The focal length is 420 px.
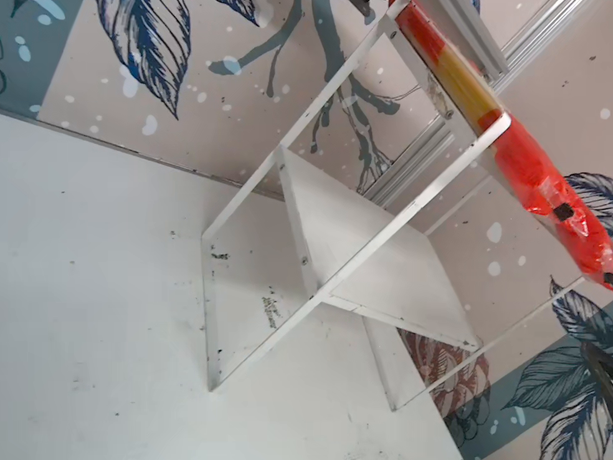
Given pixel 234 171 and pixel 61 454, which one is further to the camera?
pixel 234 171

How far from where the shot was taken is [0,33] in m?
0.490

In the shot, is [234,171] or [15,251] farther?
[234,171]

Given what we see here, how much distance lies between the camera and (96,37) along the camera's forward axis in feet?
1.719

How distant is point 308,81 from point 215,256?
0.942ft

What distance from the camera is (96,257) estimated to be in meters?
0.455

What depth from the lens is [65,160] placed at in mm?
514

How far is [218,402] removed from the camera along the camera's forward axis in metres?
0.433

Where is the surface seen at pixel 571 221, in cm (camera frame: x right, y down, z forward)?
(19.8, -0.6, 28.3)

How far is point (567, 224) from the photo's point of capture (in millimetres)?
284

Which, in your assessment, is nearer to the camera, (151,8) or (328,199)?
(328,199)

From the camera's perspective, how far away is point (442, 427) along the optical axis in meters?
0.645

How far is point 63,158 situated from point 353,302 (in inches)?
13.90

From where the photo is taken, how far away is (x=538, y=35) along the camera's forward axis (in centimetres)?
69.6

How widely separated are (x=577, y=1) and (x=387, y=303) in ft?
2.058

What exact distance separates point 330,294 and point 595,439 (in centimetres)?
51.2

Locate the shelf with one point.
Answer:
[372,271]

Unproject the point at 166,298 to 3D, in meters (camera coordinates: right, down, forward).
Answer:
(-0.142, 0.068, 0.477)
